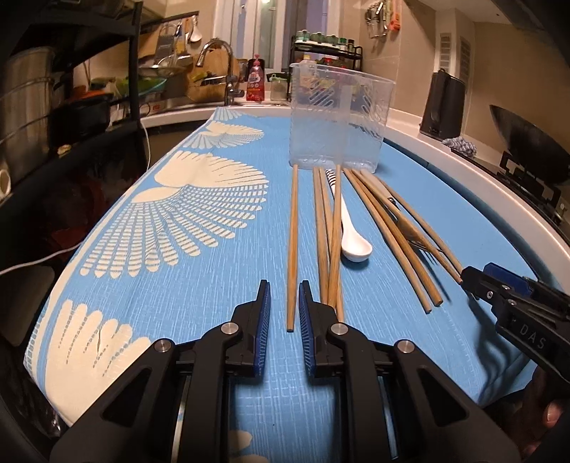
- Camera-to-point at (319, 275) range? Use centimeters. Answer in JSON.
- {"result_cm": 14.4}
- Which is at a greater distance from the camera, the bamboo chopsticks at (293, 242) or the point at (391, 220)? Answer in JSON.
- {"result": "point at (391, 220)"}
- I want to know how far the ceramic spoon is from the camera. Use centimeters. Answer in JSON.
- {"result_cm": 17.1}
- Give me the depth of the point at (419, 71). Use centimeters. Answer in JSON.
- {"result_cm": 66.1}
